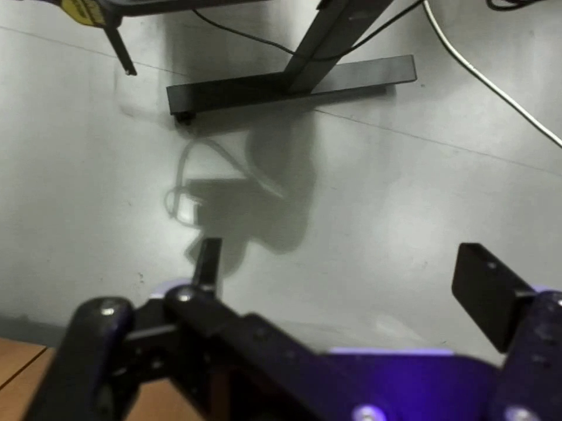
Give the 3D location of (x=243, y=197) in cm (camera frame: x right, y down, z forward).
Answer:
(-9.4, -3.3, 107.5)

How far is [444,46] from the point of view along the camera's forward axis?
1.166 metres

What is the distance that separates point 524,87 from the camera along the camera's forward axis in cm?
119.3

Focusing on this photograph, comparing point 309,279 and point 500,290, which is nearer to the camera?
point 500,290

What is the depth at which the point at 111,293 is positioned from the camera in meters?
1.024

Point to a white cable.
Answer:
(551,134)

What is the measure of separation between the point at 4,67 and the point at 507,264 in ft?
4.460

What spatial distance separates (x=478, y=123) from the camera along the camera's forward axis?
3.848 feet

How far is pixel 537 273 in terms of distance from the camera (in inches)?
46.94

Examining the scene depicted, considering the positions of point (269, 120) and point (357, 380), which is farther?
point (269, 120)

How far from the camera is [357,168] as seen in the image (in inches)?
44.33

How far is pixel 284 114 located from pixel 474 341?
780mm

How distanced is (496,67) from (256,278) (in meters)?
0.856

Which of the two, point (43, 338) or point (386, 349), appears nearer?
point (43, 338)

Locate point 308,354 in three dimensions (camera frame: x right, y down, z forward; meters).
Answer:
(0.005, 0.029, 0.086)

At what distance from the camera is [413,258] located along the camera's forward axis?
1.144 m

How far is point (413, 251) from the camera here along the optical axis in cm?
114.5

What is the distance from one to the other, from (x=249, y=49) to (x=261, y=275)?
570mm
